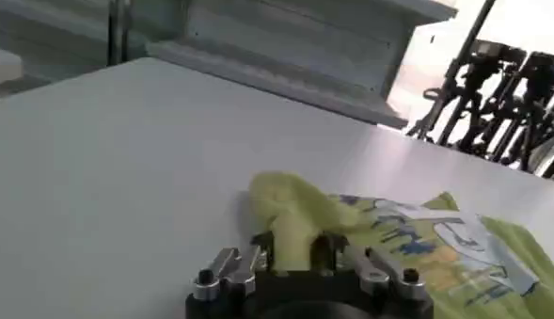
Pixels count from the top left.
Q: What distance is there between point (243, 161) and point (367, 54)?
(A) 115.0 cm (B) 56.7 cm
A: A
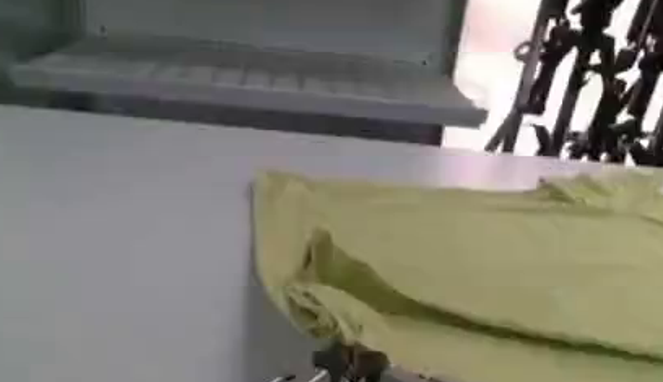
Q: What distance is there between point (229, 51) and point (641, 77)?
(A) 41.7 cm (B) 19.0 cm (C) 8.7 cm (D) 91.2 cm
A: D
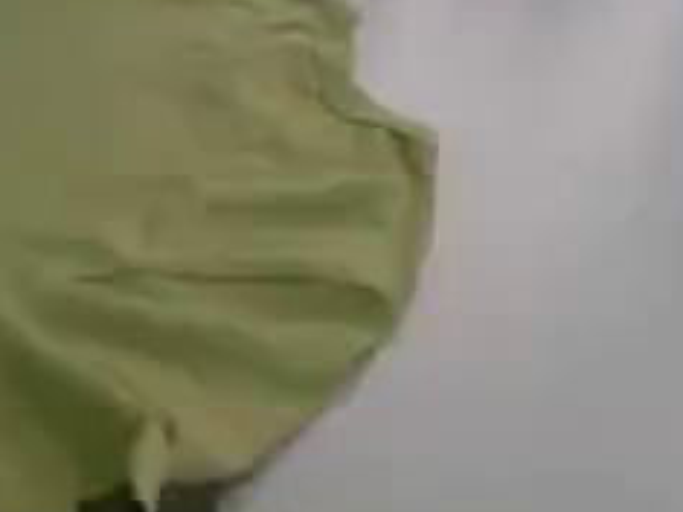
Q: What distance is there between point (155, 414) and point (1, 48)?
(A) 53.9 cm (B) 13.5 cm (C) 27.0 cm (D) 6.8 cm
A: C
